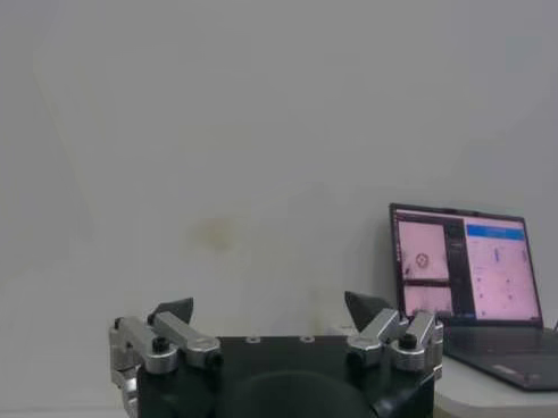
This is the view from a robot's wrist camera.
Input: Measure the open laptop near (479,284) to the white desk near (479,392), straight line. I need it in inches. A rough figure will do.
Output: 16
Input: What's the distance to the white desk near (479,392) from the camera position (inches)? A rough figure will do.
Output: 19
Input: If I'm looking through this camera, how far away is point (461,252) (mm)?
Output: 829
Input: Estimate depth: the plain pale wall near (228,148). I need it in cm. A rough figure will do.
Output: 74
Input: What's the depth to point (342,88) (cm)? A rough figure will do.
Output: 83
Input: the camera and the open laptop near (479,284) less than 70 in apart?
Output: Yes.
